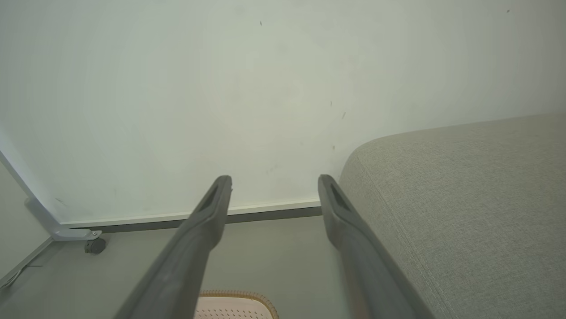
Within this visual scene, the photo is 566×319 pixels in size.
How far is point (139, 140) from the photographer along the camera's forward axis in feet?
2.143

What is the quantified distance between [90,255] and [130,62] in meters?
0.710

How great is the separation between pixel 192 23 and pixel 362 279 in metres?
0.614

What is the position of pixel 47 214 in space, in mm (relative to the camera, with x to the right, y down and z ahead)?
(-839, 192, 718)

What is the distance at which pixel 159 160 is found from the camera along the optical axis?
68.1 centimetres

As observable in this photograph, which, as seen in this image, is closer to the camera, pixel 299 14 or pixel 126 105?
pixel 299 14

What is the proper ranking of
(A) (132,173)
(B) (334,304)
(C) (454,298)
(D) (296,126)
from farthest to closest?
(A) (132,173)
(D) (296,126)
(B) (334,304)
(C) (454,298)

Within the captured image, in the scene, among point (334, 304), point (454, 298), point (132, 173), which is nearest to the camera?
point (454, 298)

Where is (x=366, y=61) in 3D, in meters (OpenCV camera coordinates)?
(0.196, -0.230, 0.525)

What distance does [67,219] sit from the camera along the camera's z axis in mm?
833

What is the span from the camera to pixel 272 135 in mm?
622

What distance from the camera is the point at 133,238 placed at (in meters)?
0.799

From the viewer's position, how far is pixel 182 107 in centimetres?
60.1

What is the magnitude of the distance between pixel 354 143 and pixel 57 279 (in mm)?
1082

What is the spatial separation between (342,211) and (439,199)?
0.843ft

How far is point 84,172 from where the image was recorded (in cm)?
71.9

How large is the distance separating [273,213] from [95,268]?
64.2 cm

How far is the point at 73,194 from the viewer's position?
765mm

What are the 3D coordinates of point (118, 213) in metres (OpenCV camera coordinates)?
(-0.626, 0.204, 0.800)

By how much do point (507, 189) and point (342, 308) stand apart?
39.3 cm

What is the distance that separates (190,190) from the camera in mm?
730

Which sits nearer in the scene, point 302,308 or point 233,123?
point 302,308

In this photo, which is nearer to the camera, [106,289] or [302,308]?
[302,308]
